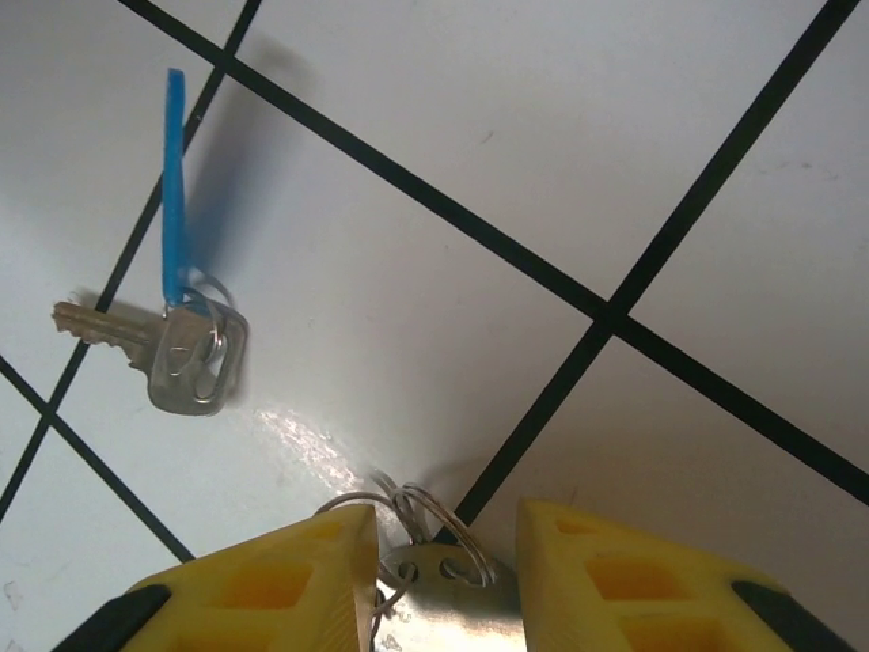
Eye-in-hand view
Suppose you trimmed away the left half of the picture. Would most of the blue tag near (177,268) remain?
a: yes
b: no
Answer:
b: no
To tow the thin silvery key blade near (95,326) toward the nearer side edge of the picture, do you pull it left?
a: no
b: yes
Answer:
b: yes
